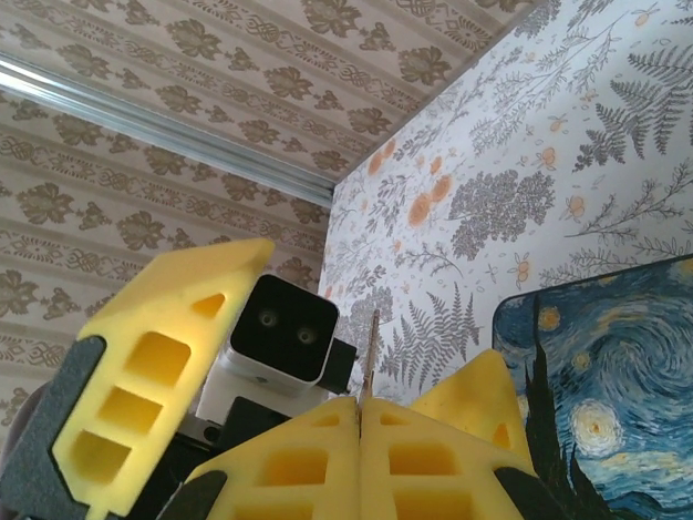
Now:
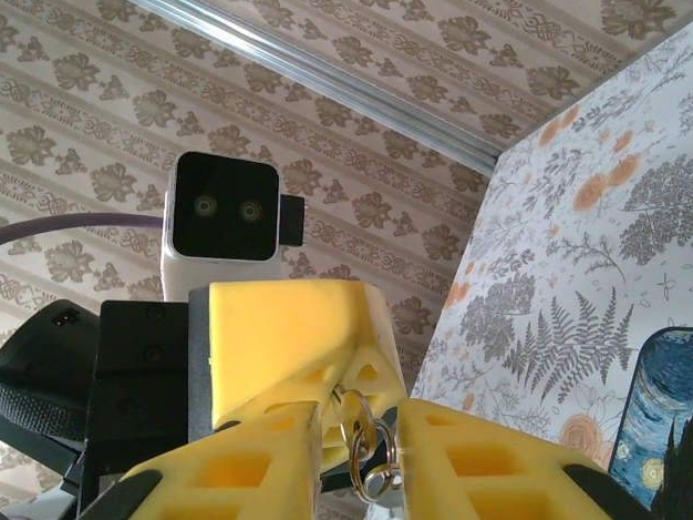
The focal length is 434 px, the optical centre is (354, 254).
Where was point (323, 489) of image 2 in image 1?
moved
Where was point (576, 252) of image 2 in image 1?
[419, 259]
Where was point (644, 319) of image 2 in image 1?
[483, 302]
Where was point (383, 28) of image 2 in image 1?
[210, 77]
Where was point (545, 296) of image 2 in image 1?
[402, 302]
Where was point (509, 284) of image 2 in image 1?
[369, 299]
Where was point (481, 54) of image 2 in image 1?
[306, 99]
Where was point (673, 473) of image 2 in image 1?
[534, 401]
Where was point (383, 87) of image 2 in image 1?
[215, 132]
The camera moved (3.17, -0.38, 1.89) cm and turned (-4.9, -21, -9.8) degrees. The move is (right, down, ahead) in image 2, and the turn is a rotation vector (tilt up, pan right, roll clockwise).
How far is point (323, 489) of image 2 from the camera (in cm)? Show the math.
Match in image 1: it moved, so can't triangulate
Estimated depth ≈ 14.7 cm
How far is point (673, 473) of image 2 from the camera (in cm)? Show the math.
Match in image 1: (534, 401)
Lens distortion: small
Corrected for the turn = (534, 401) rotated by (4.9, 21, 9.8) degrees = (719, 441)
Shift in x = 719 - 673 = 46 px
Pixels from centre = 719 - 354 = 365 px
Depth = (focal length · move right - pixels from centre · move ahead) / shift = (434 · 3.17 - 365 · 1.89) / 46 = (1375.78 - 689.85) / 46 = 685.93 / 46 = 14.9 cm
